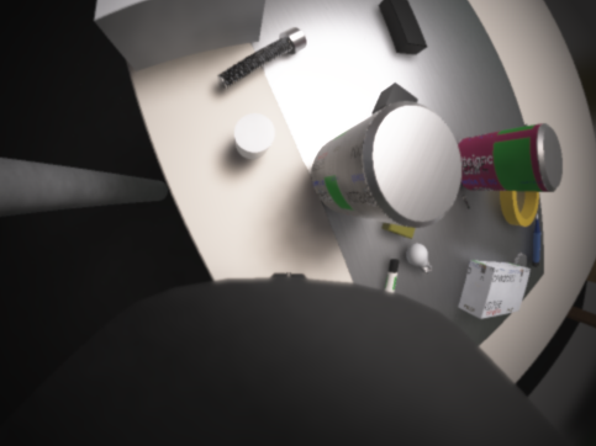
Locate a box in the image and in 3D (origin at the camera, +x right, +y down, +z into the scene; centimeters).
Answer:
(178, 17), at (-8.8, -15.2, 13.3)

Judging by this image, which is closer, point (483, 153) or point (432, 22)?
point (483, 153)

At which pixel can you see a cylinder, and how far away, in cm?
[253, 136], 17.8 cm

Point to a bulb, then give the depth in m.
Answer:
[418,258], 0.239 m

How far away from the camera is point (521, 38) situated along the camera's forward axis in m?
0.290

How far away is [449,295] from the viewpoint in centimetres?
28.3

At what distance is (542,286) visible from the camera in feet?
1.168

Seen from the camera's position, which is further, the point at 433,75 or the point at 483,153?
the point at 433,75

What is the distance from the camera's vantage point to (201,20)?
5.74 inches

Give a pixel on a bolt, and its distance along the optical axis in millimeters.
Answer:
(259,58), 190 millimeters

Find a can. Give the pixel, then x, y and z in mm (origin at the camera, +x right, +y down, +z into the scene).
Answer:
[391, 168], at (49, -28, 125)

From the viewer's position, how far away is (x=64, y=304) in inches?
38.27

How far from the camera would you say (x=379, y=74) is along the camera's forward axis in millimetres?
232

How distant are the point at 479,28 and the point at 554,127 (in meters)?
0.286

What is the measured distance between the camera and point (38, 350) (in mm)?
928

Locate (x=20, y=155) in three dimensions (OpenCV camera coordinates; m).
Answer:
(-1.595, -0.377, 0.816)

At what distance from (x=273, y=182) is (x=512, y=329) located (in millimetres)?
509

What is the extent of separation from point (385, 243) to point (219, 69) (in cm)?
23.5

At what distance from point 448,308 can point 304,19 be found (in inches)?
15.12

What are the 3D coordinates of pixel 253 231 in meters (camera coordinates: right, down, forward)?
(-0.039, 0.007, 0.224)

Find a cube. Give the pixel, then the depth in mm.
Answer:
(393,96), 207 mm

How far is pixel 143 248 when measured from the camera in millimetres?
1057

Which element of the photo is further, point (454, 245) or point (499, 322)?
point (499, 322)
